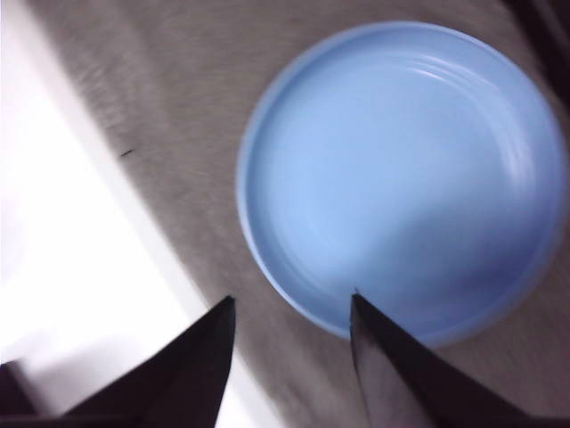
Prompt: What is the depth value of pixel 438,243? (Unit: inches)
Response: 10.3

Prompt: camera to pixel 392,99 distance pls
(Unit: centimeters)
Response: 25.9

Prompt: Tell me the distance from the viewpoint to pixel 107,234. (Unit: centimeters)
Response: 25.7

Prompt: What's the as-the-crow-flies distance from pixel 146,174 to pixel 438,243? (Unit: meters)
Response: 0.194

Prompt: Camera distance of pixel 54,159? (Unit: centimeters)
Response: 25.7

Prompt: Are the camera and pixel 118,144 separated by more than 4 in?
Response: yep

